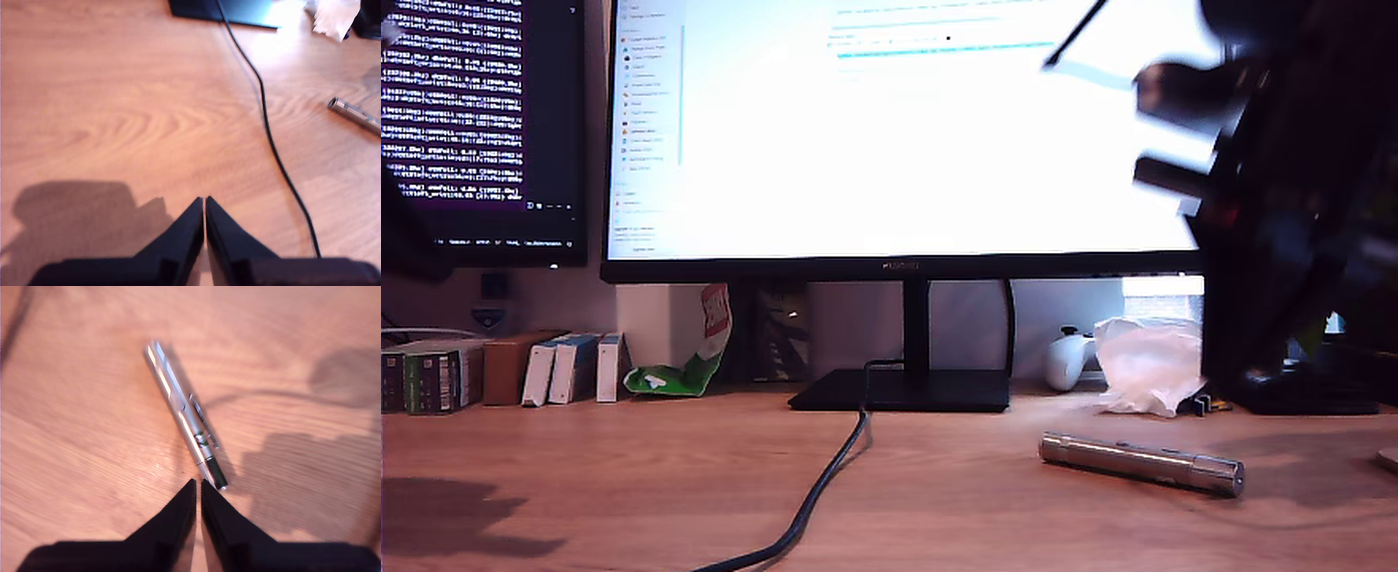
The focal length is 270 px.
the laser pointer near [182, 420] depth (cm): 18.4
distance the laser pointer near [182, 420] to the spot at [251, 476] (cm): 6.2
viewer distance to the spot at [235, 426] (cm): 19.0
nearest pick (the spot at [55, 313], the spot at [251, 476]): spot at [251, 476]
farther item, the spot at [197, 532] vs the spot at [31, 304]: spot at [31, 304]
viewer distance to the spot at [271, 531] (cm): 18.4
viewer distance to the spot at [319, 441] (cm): 18.0
